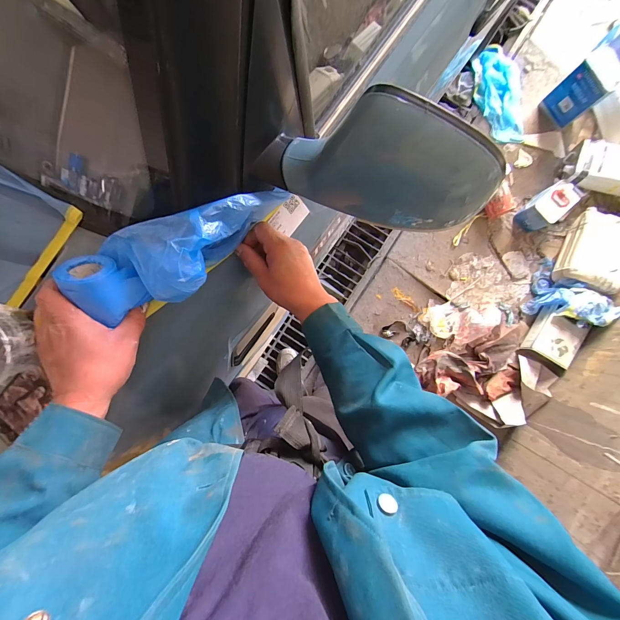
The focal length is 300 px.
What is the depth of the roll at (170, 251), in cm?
39.0
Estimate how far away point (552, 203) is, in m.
1.276
